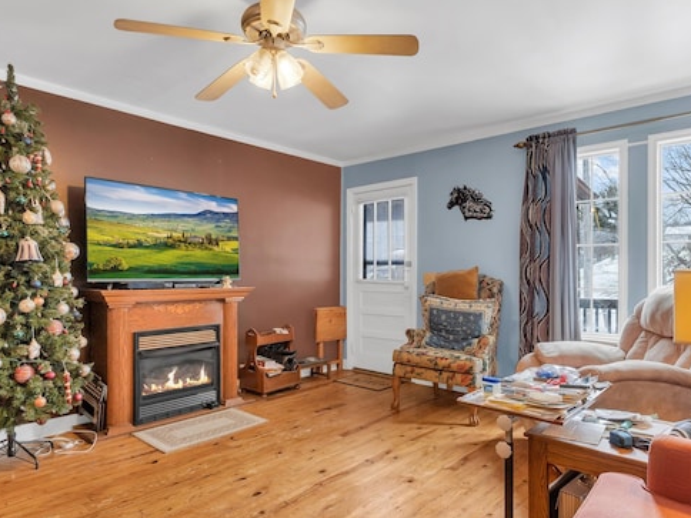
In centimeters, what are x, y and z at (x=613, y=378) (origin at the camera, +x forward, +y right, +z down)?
(249, 149, 67)

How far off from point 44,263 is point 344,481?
2.22m

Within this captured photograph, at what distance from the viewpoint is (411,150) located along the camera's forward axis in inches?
192

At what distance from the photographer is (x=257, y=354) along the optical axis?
176 inches

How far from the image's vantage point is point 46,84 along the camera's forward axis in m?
3.24

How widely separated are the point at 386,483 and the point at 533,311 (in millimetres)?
2061

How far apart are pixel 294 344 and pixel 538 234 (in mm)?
2709

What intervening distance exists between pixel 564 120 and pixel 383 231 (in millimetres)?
2159

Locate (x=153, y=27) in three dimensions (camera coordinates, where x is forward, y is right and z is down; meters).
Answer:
(1.88, -0.79, -0.95)

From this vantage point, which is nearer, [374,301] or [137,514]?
[137,514]

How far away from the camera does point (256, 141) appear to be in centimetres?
460

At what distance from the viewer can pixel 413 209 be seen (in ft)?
16.0

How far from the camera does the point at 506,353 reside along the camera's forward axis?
4.15m

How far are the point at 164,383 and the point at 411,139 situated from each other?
3.21 m

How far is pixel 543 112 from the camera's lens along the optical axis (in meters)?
3.80

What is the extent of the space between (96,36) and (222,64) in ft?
2.32

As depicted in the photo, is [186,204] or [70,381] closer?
[70,381]

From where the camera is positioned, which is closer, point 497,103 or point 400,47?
point 400,47

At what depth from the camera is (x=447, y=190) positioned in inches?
181

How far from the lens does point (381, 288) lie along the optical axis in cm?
516

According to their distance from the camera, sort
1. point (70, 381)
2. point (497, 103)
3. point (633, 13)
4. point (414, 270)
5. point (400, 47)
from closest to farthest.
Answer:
point (400, 47) → point (633, 13) → point (70, 381) → point (497, 103) → point (414, 270)

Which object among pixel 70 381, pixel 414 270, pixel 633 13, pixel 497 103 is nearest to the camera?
pixel 633 13

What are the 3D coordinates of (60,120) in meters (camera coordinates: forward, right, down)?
(3.32, -2.08, -1.01)
